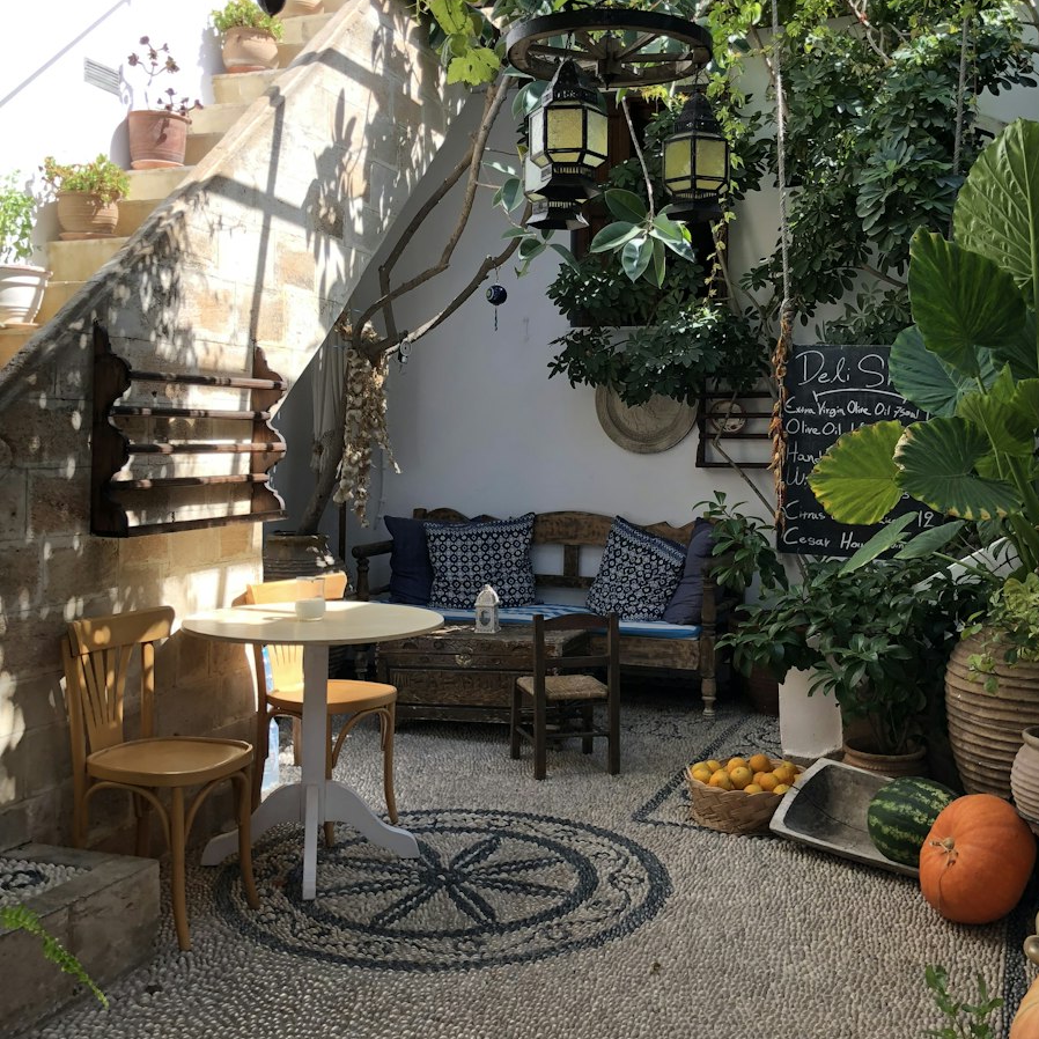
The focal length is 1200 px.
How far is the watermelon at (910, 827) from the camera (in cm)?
398.2
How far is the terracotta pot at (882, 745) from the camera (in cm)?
446.9
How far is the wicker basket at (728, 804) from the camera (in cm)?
445.7
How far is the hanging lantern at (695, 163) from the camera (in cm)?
367.0
